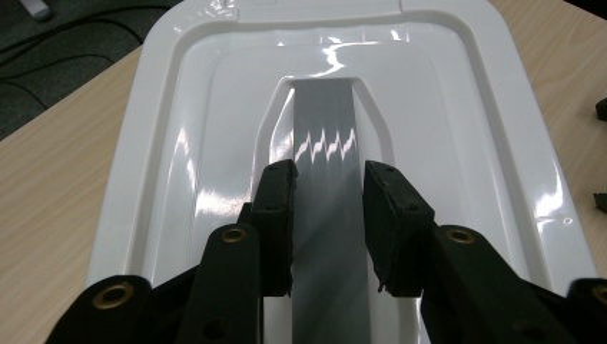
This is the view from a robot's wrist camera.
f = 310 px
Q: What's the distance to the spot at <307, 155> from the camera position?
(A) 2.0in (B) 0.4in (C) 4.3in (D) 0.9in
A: C
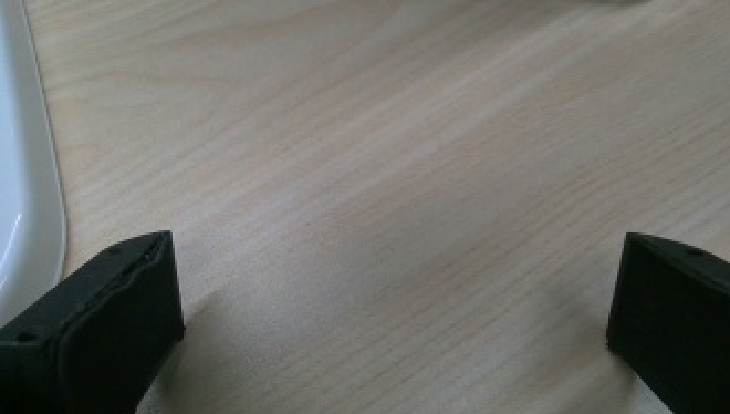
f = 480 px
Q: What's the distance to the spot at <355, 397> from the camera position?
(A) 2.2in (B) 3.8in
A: B
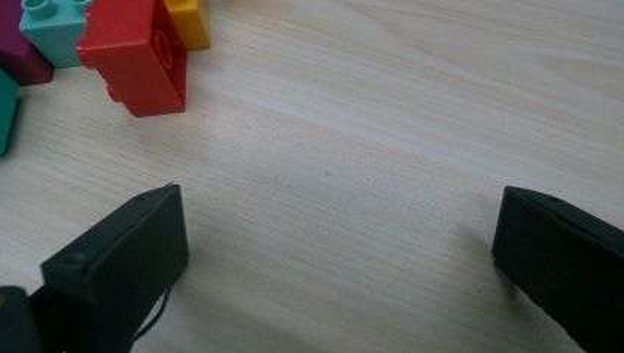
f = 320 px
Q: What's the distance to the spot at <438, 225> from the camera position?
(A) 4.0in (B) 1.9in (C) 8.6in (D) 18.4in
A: A
